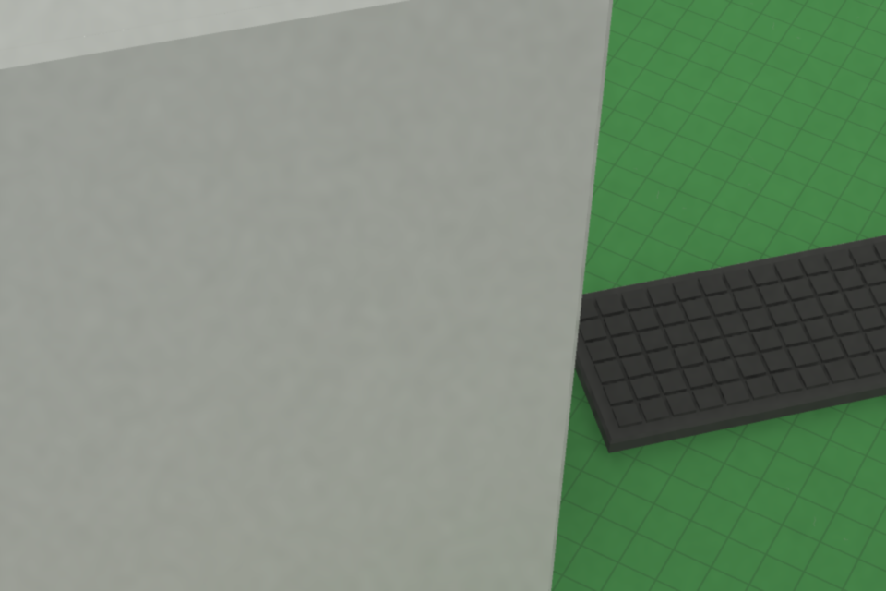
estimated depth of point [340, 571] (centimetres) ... 105.3
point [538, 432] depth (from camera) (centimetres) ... 101.1
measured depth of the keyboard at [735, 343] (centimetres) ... 147.4
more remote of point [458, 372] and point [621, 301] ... point [621, 301]
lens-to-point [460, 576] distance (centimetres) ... 108.6
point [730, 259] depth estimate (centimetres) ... 154.9
